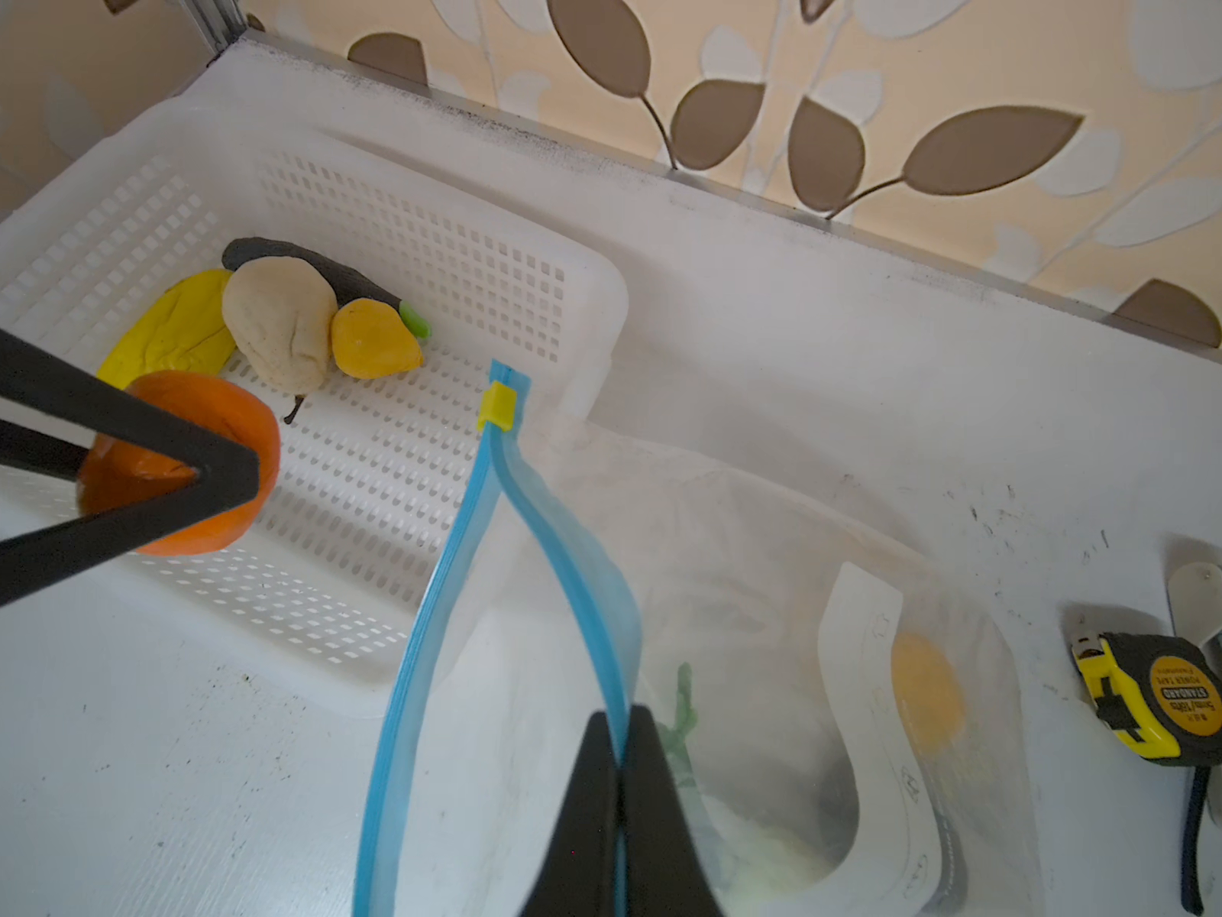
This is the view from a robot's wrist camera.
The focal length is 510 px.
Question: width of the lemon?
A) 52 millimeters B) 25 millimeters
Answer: A

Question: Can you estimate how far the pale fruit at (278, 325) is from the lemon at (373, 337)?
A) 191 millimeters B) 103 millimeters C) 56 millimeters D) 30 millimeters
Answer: C

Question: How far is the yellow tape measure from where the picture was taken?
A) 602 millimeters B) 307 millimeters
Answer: B

